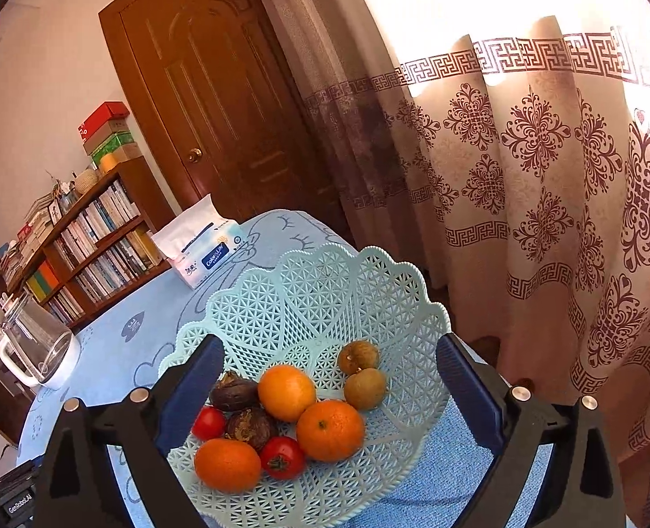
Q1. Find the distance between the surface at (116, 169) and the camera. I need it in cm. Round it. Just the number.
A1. 88

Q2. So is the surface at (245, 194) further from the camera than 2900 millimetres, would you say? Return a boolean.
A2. False

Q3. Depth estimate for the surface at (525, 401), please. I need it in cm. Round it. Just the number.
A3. 6

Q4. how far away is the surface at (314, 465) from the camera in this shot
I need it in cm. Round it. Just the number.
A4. 14

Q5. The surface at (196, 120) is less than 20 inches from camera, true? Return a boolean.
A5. False

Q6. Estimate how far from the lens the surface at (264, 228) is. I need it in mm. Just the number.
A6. 466

